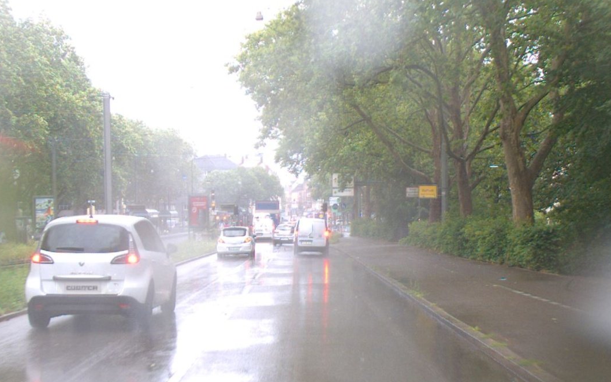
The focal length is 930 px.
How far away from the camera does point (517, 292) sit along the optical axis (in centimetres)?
1984

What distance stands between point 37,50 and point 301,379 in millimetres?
72933

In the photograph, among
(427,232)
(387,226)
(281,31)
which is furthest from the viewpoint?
(387,226)

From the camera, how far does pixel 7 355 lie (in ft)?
42.2

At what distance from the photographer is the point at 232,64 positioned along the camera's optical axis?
5093cm

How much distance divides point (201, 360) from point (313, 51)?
24.8 m

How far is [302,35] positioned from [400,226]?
35.1m

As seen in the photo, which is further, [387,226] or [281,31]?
[387,226]

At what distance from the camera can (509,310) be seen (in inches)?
626

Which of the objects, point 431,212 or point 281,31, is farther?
point 431,212

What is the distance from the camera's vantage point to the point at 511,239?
29988mm

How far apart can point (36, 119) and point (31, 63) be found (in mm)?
4307

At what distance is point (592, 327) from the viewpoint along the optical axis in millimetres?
12877

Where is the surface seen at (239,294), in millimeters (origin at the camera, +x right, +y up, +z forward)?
(-3104, -4647, 43934)

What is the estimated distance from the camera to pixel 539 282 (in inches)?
872

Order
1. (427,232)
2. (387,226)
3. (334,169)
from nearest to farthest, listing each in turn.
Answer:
(427,232)
(387,226)
(334,169)

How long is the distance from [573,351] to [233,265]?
3386 cm

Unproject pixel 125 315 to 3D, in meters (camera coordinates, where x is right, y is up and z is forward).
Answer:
(-2.55, -1.68, 13.21)

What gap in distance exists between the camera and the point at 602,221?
1283 inches

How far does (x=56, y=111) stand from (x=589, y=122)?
59536 mm

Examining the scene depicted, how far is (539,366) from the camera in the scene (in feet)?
32.2

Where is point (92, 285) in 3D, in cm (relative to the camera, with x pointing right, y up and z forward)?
(-299, -126, 1315)

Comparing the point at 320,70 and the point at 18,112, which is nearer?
the point at 320,70
